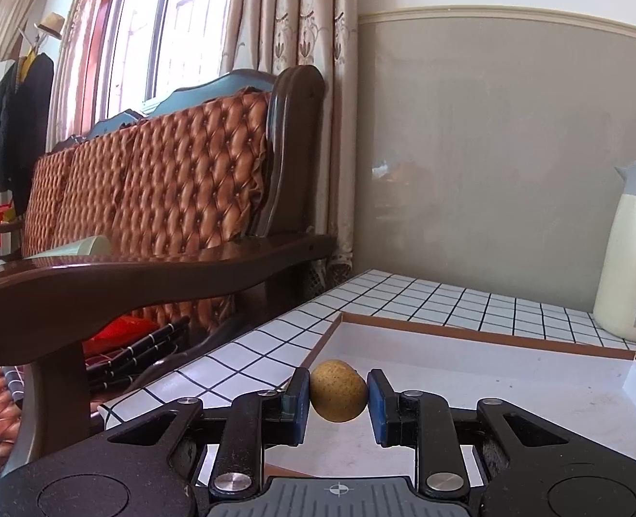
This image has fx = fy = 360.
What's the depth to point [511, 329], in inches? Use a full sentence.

The distance between the lens and point [511, 329] is 17.2in.

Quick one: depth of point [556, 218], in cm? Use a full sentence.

The depth of point [556, 218] is 54.2cm.

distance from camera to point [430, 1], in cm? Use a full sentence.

Point [430, 1] sits 59.7cm from the camera.

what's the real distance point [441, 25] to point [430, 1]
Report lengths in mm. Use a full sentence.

The segment joining point [441, 25] and point [430, 1] has a length of 80mm.

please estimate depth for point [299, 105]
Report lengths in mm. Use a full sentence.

Seen from the camera, point [299, 105] lies at a depth of 622mm.

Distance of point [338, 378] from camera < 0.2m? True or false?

True.

